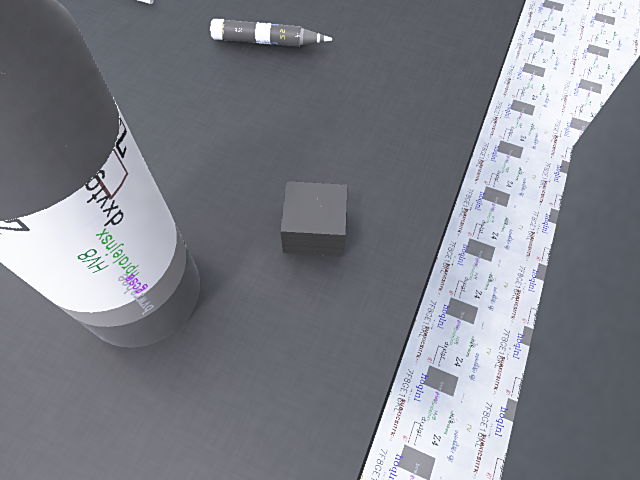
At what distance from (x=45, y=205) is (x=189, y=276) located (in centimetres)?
12.9

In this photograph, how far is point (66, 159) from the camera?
0.16 meters

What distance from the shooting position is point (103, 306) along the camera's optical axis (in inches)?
9.24

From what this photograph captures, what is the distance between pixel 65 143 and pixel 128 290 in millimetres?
97

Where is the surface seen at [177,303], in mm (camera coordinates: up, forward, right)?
(-37, 280, -84)

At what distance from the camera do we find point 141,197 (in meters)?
0.21

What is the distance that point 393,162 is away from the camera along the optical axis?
36.5cm

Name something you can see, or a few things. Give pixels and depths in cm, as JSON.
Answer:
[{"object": "marker", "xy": [264, 33], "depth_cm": 41.5}]

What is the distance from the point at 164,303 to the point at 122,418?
73 millimetres

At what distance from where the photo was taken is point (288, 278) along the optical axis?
0.32 metres

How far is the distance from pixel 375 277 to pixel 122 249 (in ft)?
0.55

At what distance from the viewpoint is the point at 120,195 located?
0.625ft

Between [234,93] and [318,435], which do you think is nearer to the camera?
[318,435]

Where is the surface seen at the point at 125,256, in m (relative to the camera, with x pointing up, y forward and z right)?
(-0.007, 0.213, -0.087)

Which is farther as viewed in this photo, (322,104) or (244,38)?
(244,38)

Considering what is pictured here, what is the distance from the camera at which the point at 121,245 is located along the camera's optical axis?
0.676 ft

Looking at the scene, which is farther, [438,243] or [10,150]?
[438,243]

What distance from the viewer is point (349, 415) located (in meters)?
0.28
